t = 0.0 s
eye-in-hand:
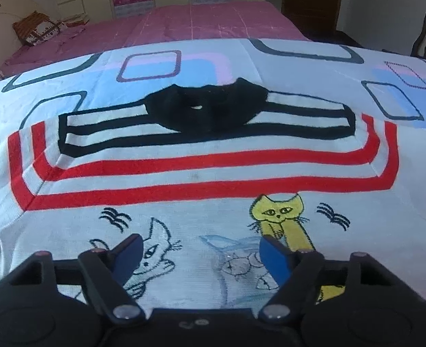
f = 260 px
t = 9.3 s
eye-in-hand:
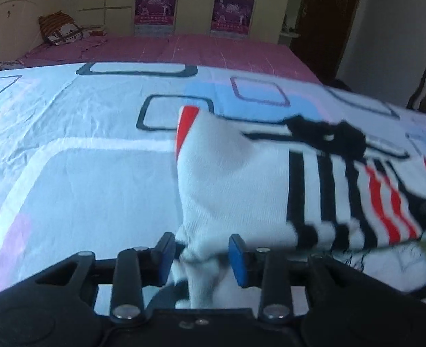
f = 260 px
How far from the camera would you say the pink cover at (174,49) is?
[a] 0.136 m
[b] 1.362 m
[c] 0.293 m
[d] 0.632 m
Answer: b
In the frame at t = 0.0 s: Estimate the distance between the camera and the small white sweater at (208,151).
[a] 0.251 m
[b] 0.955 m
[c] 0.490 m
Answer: a
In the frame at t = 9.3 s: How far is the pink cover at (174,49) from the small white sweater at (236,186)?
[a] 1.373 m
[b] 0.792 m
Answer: a
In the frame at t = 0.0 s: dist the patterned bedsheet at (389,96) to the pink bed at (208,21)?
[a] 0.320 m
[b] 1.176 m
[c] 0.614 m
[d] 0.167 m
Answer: b
